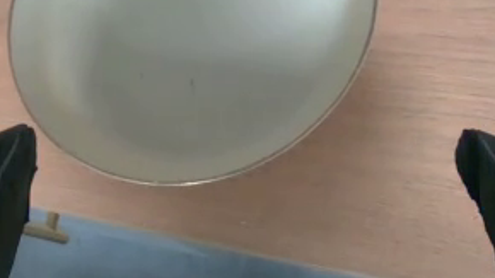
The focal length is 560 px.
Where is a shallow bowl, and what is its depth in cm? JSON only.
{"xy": [197, 14], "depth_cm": 25.0}
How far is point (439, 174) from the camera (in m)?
0.208
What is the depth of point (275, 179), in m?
0.219
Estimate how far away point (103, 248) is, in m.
1.027
